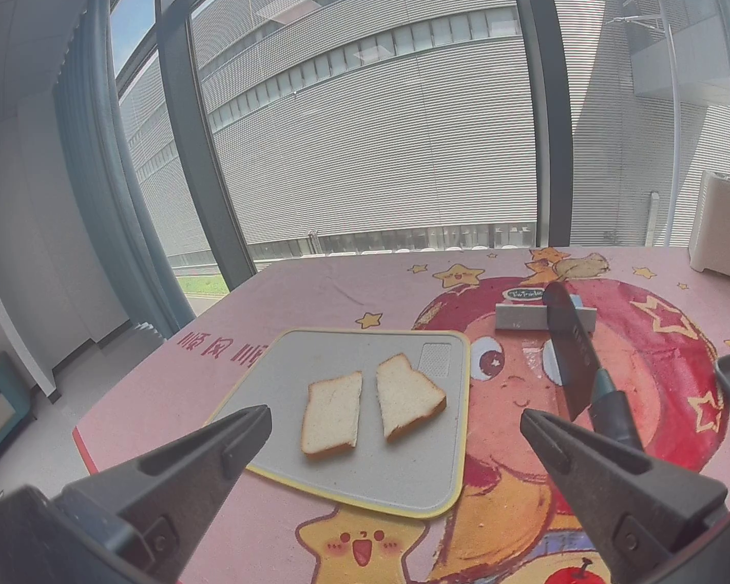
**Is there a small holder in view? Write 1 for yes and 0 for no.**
1

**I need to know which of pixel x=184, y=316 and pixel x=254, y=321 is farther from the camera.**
Pixel x=184, y=316.

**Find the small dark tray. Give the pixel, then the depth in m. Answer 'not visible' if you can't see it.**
not visible

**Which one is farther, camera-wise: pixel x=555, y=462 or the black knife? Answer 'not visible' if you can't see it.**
The black knife.

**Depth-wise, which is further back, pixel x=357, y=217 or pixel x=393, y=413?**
Pixel x=357, y=217.

